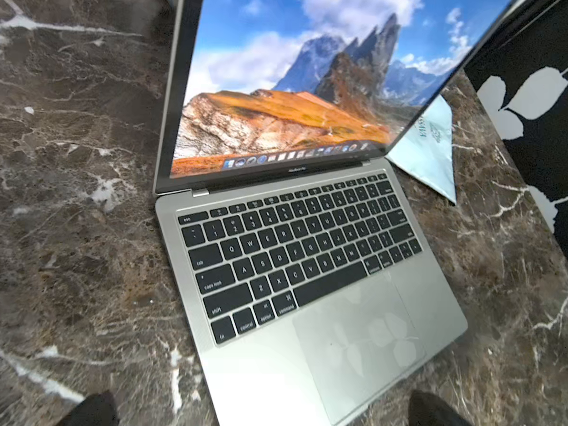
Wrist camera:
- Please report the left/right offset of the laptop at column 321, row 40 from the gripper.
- right 1.6 in
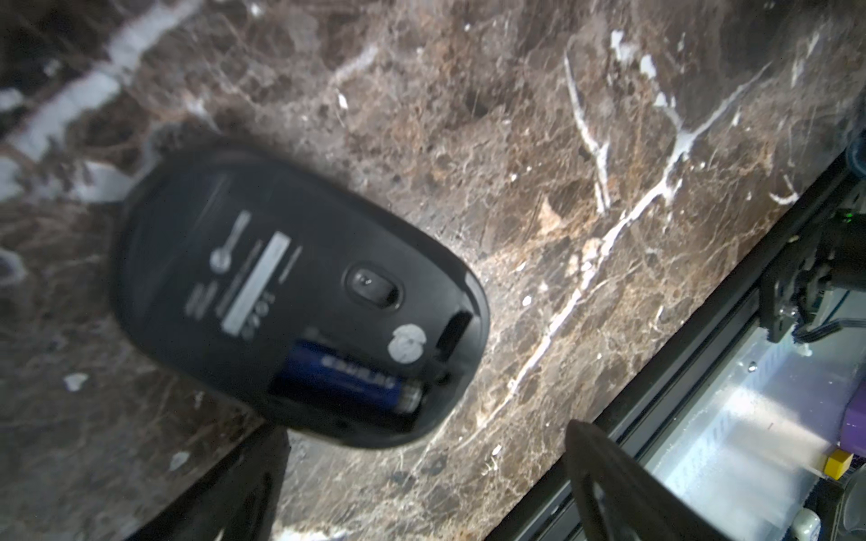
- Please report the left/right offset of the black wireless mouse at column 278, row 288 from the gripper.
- left 1.3 in
